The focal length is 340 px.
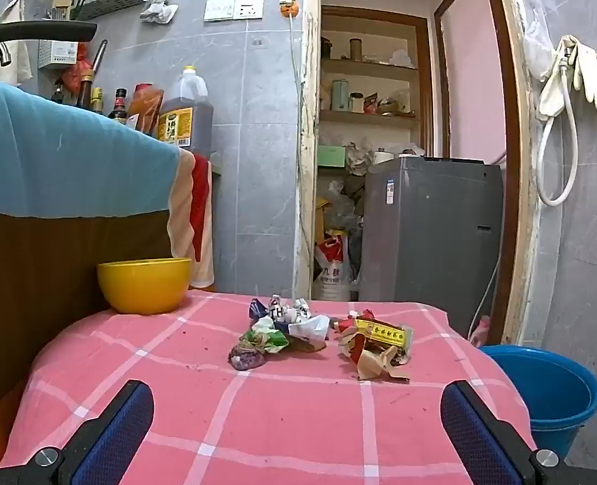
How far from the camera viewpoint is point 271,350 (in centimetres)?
31.6

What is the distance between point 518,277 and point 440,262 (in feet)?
1.239

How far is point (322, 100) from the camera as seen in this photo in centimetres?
210.9

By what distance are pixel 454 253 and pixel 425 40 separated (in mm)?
1633

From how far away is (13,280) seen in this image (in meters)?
0.221

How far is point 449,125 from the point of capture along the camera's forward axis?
1.899m

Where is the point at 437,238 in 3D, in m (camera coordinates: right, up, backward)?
(0.550, 0.027, -1.280)

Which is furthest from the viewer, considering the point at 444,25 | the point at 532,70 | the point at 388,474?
the point at 444,25

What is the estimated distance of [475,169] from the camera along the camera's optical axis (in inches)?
49.73

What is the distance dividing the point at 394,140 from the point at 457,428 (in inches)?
91.26

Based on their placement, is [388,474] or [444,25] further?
[444,25]

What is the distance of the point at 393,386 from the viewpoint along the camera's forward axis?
0.864ft

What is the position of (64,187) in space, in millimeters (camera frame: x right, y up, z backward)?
(-228, 61, -277)

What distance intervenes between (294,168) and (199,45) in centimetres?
47.1

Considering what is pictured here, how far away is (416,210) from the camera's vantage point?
1.262 m

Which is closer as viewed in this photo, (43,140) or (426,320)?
(43,140)

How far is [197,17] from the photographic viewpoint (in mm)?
835

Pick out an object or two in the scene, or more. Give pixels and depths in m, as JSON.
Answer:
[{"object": "grey appliance", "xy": [431, 228], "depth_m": 1.273}, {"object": "pink checked tablecloth", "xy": [292, 467], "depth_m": 0.172}, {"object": "yellow bowl", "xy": [144, 285], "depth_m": 0.385}]
